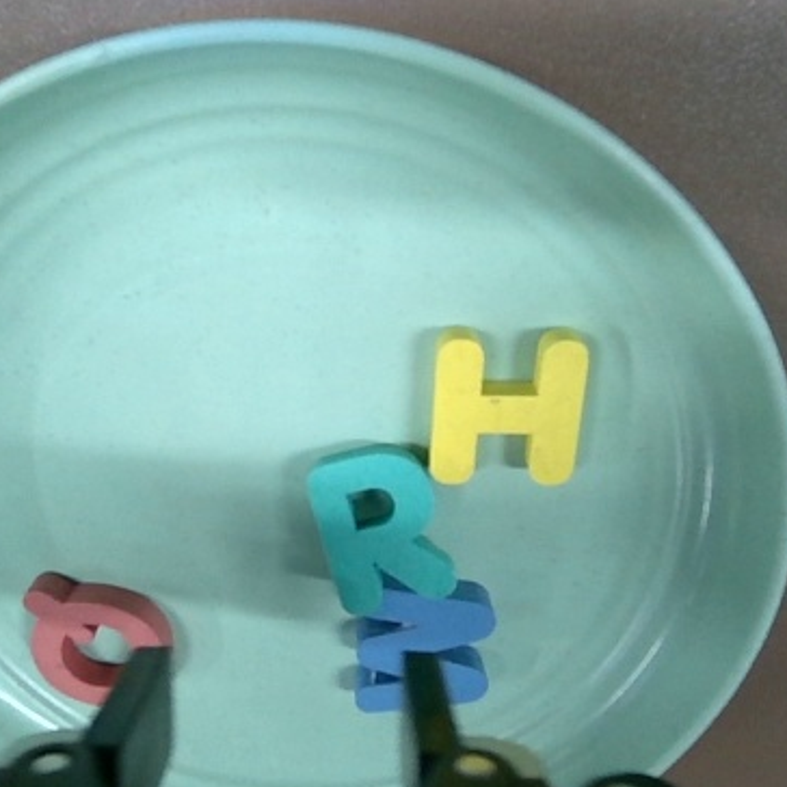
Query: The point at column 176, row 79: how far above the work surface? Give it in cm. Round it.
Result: It's 2 cm up.
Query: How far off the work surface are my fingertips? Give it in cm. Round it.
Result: I'd estimate 4 cm.
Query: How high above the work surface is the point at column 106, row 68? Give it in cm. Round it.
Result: It's 3 cm up.
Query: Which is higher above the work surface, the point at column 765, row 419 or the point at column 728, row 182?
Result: It's the point at column 765, row 419.
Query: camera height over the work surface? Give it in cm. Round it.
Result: It's 16 cm up.
